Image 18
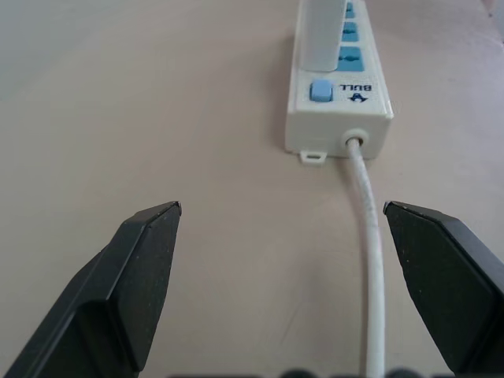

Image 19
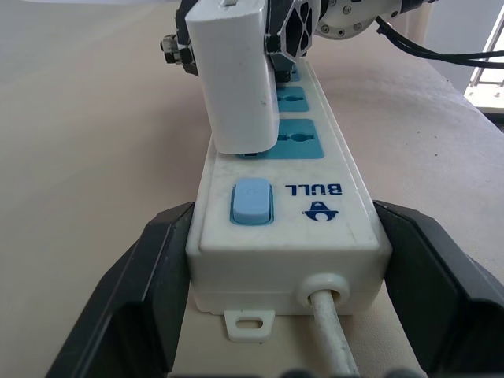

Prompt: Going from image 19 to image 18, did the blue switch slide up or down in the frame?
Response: up

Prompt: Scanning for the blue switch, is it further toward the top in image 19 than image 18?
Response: no

